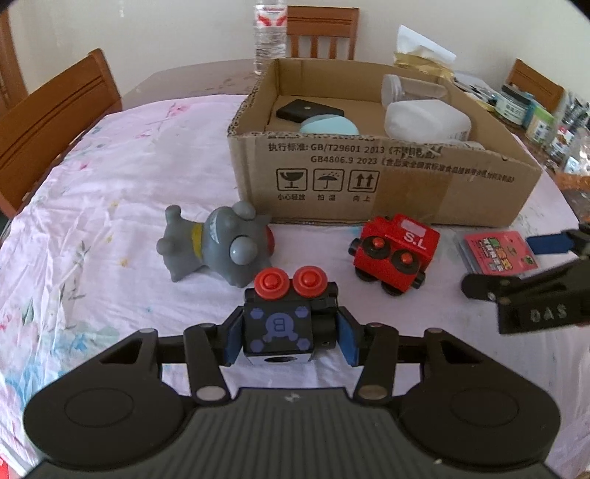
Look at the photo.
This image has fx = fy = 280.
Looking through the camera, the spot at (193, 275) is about 0.180 m away.
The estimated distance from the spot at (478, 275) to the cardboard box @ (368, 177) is 0.103 m.
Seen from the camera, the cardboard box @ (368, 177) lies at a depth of 0.172 m.
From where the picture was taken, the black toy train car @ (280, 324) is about 0.127 m away.
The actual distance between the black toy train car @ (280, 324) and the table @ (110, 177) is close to 0.259 m.
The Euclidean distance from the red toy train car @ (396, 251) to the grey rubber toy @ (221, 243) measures 0.106 m.
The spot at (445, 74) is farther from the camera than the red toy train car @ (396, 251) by 0.245 m.
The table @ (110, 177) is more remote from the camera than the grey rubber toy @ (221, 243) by 0.096 m.
